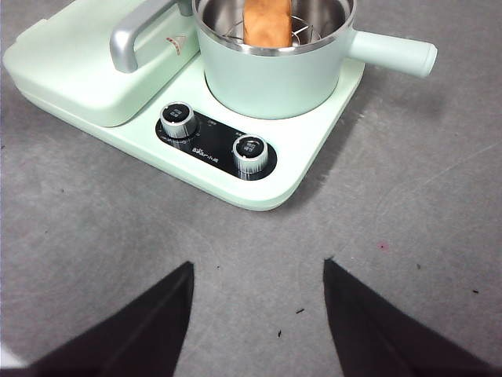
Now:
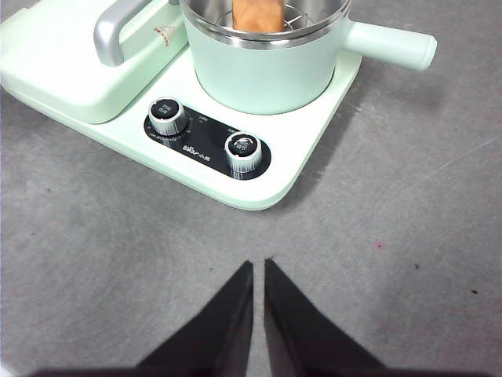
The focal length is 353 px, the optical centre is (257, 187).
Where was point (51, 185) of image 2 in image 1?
[64, 186]
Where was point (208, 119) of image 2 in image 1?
[216, 123]
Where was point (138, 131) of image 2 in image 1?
[150, 134]
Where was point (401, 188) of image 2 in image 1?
[403, 191]
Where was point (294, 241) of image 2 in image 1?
[299, 241]
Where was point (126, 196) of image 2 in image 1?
[137, 197]
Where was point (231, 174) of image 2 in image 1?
[239, 175]
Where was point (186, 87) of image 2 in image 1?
[196, 93]
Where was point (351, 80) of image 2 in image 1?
[354, 87]
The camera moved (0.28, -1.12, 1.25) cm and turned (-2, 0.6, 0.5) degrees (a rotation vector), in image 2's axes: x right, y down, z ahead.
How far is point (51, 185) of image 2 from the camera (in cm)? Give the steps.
In image 1: (64, 186)
Lens distortion: small
With the camera's turn undone = (64, 186) rotated by (2, -0.6, -0.5) degrees = (59, 175)
Shift in y = 175 - 185 = -10 px
Pixels from centre = 175 - 187 = -12 px
Depth = (focal length · move down - pixels from centre · move ahead) / shift = (353 · (-1.12) - (-12) · 1.25) / (-10) = (-395.36 - (-15)) / (-10) = -380.36 / (-10) = 38.0 cm
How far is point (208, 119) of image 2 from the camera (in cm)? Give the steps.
In image 1: (216, 123)
Lens distortion: small
With the camera's turn undone = (216, 123) rotated by (2, -0.6, -0.5) degrees = (211, 110)
Shift in y = 110 - 119 = -9 px, too small to triangulate
Depth ≈ 35.5 cm
